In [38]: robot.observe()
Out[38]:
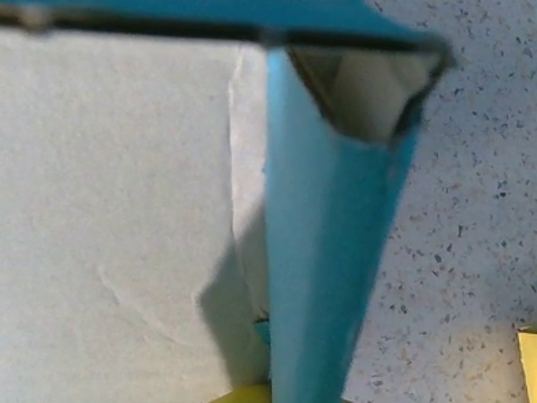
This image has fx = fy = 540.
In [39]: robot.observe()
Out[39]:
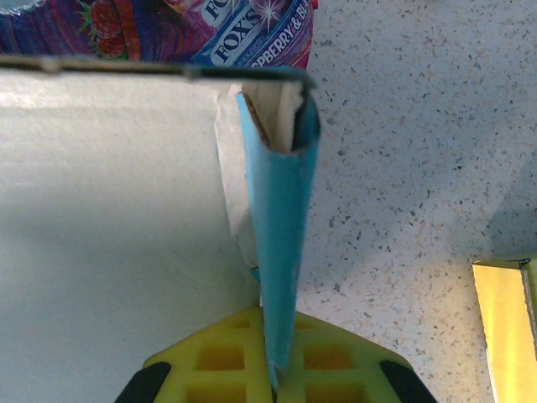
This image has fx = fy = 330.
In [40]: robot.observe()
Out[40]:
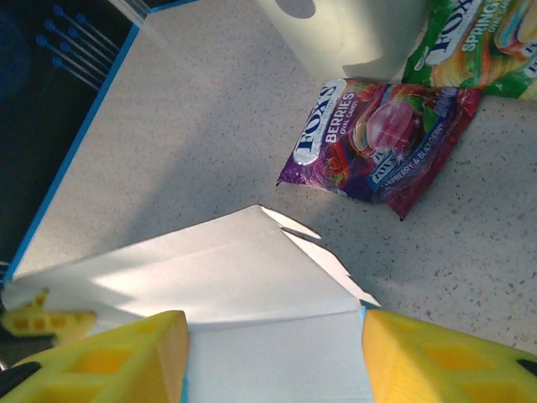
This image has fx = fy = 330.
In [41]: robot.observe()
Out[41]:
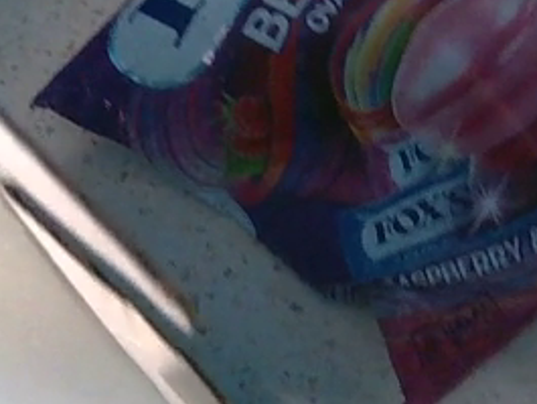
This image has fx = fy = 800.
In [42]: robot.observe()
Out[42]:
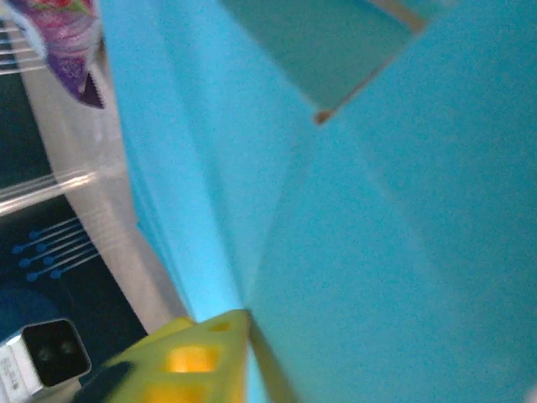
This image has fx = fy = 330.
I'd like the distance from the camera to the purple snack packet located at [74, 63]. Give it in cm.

Approximately 20.9cm

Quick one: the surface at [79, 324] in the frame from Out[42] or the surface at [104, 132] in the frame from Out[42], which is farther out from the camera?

The surface at [79, 324] in the frame from Out[42]

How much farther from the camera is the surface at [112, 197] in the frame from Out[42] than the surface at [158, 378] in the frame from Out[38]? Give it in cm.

27.1cm

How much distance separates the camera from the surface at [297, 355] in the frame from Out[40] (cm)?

Approximately 29.2cm

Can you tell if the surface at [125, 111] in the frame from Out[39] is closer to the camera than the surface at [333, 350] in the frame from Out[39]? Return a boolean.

False

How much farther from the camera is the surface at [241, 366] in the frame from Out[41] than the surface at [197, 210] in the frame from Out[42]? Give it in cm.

8.7cm

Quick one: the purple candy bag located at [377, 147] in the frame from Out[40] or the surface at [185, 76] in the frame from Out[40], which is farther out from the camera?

The surface at [185, 76] in the frame from Out[40]

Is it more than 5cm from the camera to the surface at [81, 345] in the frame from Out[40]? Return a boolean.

True

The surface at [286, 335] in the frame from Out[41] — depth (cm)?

Approximately 21.3cm

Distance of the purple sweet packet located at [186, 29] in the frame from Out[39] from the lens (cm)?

Approximately 12.9cm

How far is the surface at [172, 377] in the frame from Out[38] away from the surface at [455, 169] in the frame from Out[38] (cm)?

Approximately 14.0cm

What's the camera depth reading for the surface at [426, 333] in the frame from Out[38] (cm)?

Approximately 19.2cm

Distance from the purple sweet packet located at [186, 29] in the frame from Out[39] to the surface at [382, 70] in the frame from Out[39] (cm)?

Approximately 11.1cm

